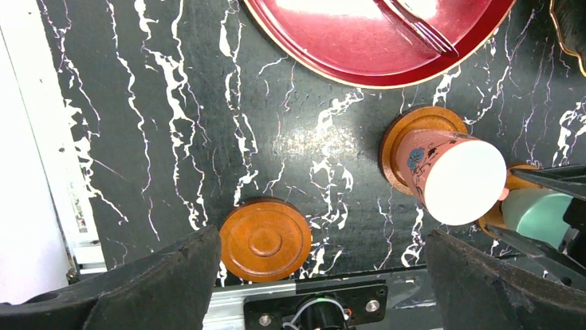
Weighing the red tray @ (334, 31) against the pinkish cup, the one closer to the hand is the pinkish cup.
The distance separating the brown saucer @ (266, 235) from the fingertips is 26.8 cm.
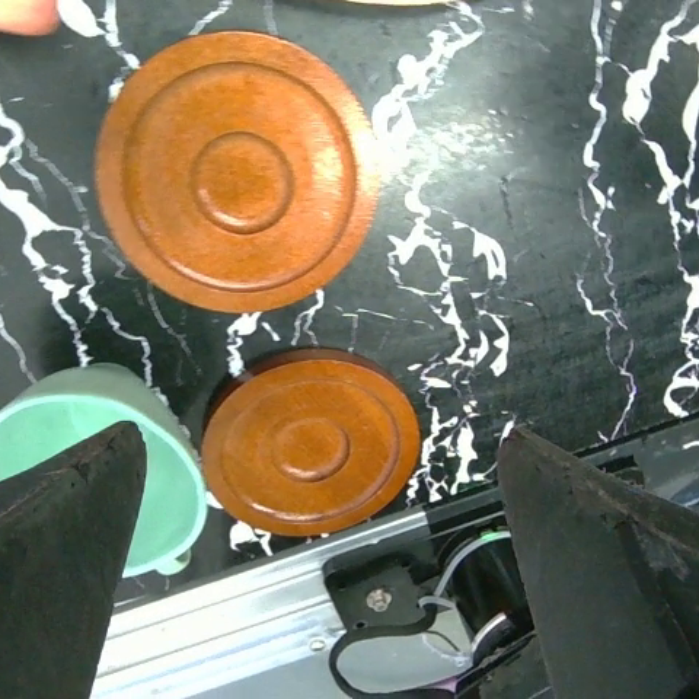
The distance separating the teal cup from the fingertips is 11.1 cm.
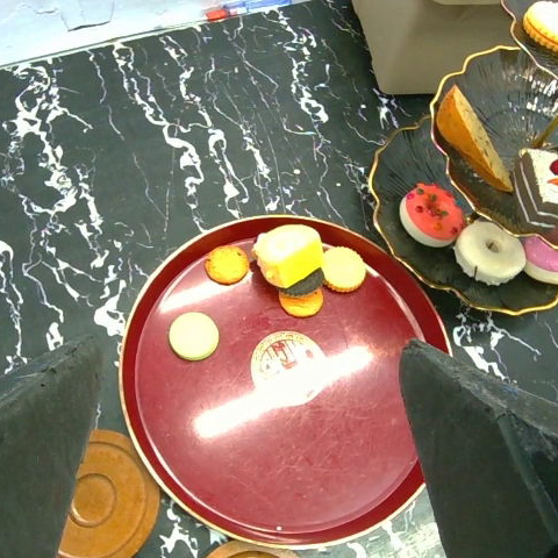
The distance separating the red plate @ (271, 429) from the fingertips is 31.5 cm.
